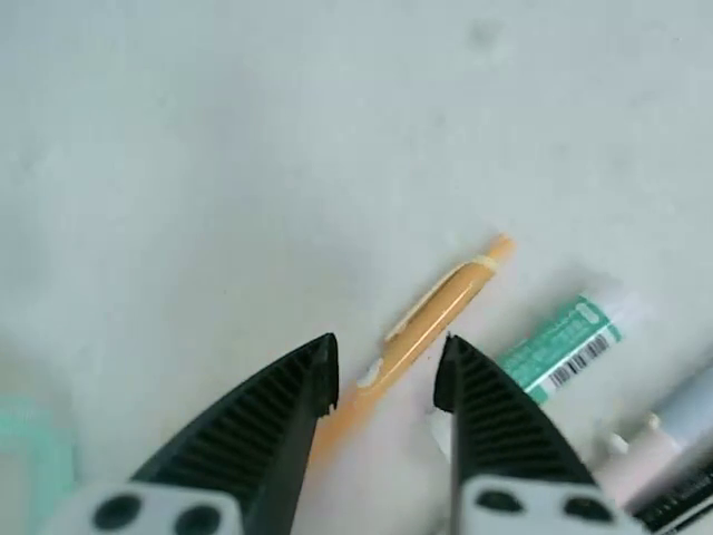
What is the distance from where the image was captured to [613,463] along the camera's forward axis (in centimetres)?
16.9

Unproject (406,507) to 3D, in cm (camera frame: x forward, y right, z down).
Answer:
(18.6, 1.4, 8.8)

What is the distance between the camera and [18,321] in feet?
0.789

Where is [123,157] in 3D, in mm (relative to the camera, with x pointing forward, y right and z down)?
(240, -116, -52)

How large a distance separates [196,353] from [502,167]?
14.8 centimetres

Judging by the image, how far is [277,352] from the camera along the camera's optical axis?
0.680 feet

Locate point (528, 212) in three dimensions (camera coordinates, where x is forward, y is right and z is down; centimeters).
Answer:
(19.2, 6.1, -2.1)

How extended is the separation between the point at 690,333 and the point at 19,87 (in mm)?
327

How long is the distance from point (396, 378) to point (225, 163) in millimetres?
121

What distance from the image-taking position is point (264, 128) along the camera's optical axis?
0.734 ft

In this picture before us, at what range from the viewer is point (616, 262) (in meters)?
0.181

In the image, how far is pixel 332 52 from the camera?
221 millimetres

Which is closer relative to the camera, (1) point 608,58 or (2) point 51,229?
(1) point 608,58

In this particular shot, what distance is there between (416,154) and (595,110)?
2.73 inches

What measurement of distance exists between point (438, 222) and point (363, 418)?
82 mm

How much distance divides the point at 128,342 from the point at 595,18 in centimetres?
23.6

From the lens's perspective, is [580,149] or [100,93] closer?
[580,149]

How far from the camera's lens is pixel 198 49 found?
0.238 m

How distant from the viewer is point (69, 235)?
0.241 meters

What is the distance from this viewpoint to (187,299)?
221 mm

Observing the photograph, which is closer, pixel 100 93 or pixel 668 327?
pixel 668 327
